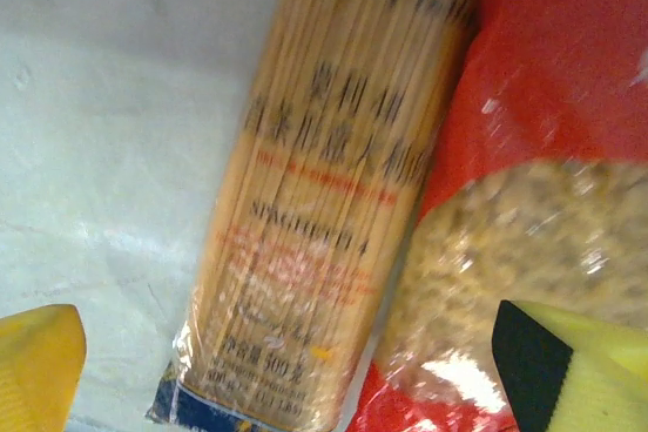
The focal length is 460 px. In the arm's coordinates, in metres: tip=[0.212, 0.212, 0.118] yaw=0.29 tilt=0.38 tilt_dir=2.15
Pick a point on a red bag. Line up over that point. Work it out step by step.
Red bag: pixel (568, 164)
Where the gripper would land: (310, 229)
Gap right in the image: about 0.082 m
Gap up in the image: about 0.024 m
Image right, in the arm's axes = (cos(yaw), sin(yaw)) = (cos(0.29), sin(0.29)) = (0.958, 0.286)
Image up, in the arm's axes = (-sin(yaw), cos(yaw)) = (-0.286, 0.958)
Move = gap right * image right + gap up * image up = 0.082 * (0.958, 0.286) + 0.024 * (-0.286, 0.958) = (0.072, 0.046) m
Target = tip + move = (0.212, 0.212) + (0.072, 0.046) = (0.284, 0.258) m
Length of the move = sqrt(0.072^2 + 0.046^2) = 0.085 m
Lined up already (within 0.02 m)? 0.085 >= 0.02, so no
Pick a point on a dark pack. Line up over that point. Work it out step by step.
Dark pack: pixel (345, 164)
Where the gripper would land: (310, 229)
Gap right in the image: about 0.012 m
Gap up in the image: about 0.023 m
Image right, in the arm's axes = (cos(yaw), sin(yaw)) = (cos(0.29), sin(0.29)) = (0.958, 0.286)
Image up, in the arm's axes = (-sin(yaw), cos(yaw)) = (-0.286, 0.958)
Move = gap right * image right + gap up * image up = 0.012 * (0.958, 0.286) + 0.023 * (-0.286, 0.958) = (0.005, 0.025) m
Target = tip + move = (0.212, 0.212) + (0.005, 0.025) = (0.217, 0.237) m
Length of the move = sqrt(0.005^2 + 0.025^2) = 0.025 m
Lined up already (within 0.02 m)? 0.025 >= 0.02, so no
